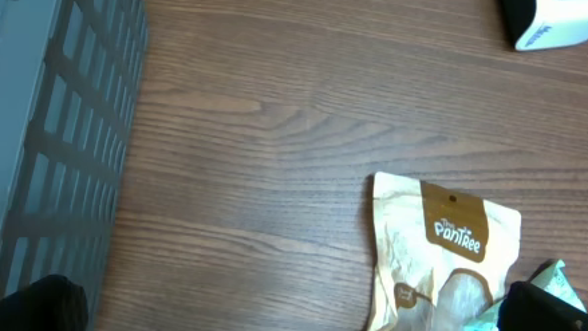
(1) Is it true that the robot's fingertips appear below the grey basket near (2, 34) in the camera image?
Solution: yes
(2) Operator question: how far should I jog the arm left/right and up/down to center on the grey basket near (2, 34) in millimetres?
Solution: 105 mm left; 40 mm up
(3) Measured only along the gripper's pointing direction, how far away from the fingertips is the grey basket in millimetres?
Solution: 90 mm
